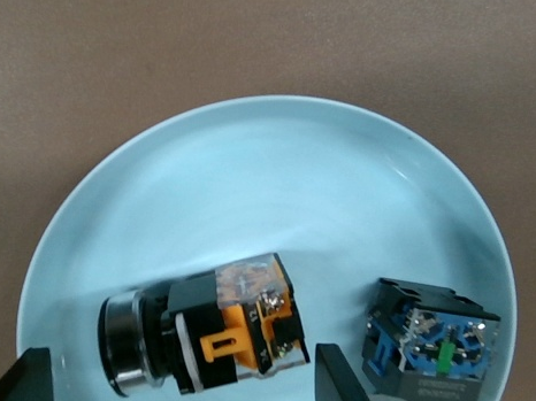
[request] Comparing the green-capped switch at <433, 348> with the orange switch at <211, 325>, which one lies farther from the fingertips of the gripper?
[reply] the green-capped switch
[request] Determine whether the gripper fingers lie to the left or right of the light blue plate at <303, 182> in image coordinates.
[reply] left
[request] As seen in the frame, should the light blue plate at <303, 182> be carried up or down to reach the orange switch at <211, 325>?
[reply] down
